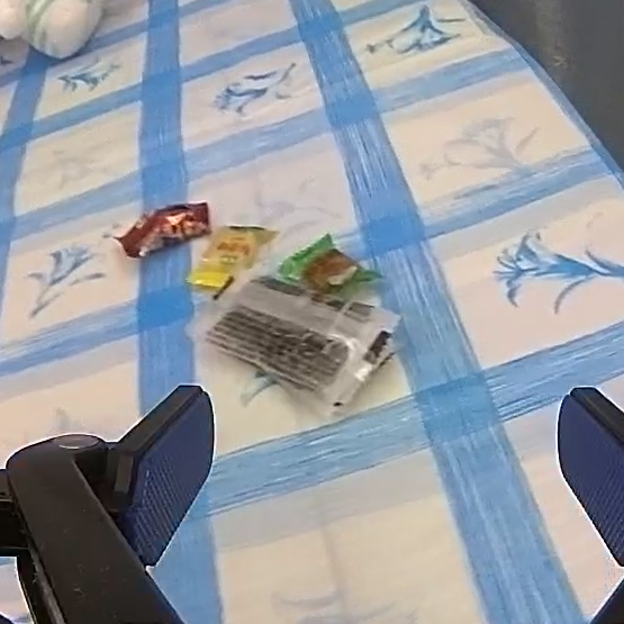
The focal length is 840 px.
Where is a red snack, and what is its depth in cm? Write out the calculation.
Location: (160, 228)
Endpoints: (120, 243), (208, 212)
Apparent span = √((208 − 120)² + (243 − 212)²) = 93 px
Real span ≈ 5.0 cm
Distance from the camera = focal length × real span ÷ apparent span = 840 × 5.0 ÷ 93 = 45.2 cm
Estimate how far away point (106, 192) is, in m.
0.487
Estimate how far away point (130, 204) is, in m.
0.473
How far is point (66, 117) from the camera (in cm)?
57.3
